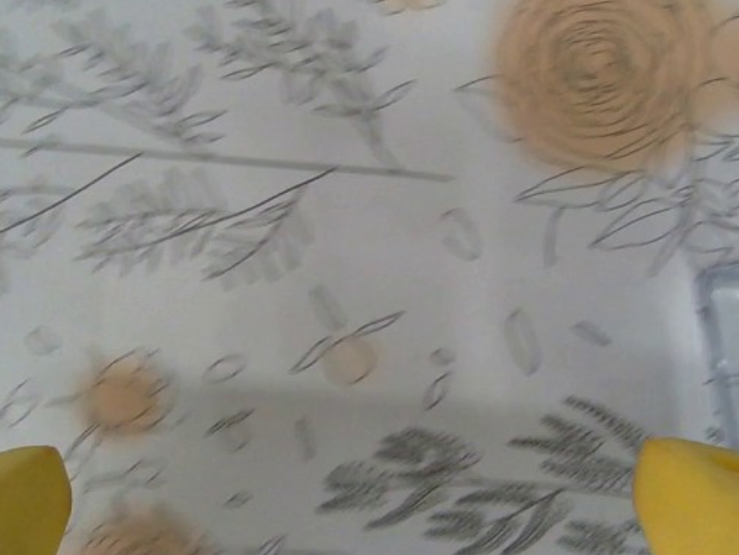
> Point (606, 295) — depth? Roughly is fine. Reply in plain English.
Close to 116 mm.
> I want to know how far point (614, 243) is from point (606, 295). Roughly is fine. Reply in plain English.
Best guess: 11 mm.
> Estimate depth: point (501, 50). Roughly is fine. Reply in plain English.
Close to 113 mm.
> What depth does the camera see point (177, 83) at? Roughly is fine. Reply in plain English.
Estimated at 114 mm.
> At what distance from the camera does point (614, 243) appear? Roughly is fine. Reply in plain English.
The depth is 115 mm.
